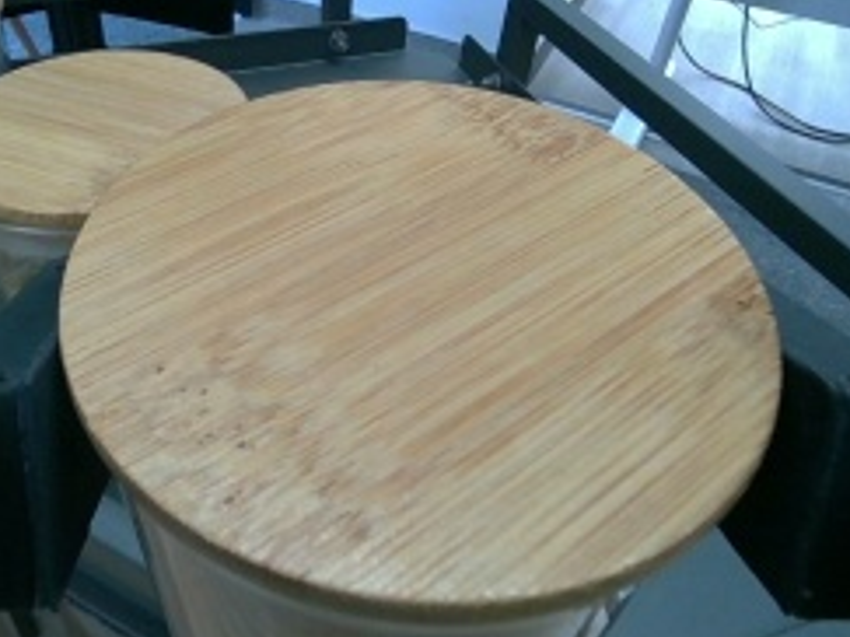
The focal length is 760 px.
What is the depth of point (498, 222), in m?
0.08
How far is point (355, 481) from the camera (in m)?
0.06
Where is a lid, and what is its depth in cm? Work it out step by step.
Position in the image: (418, 337)
Edge pixels: (68, 374), (778, 374)
Span in the image = 778 − 68 = 710 px
Actual span ≈ 6.4 cm
Depth = focal length × actual span ÷ span in the image = 760 × 6.4 ÷ 710 = 6.9 cm
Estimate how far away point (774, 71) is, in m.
1.85
